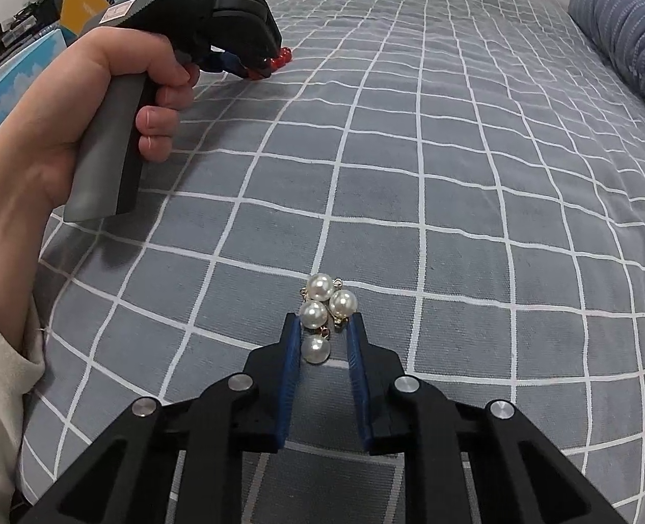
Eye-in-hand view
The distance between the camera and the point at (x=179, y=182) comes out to 18cm.
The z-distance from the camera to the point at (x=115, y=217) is 17cm.
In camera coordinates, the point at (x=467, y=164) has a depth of 18cm.
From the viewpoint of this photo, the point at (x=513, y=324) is 13cm away.
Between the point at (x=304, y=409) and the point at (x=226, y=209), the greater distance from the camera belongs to the point at (x=226, y=209).
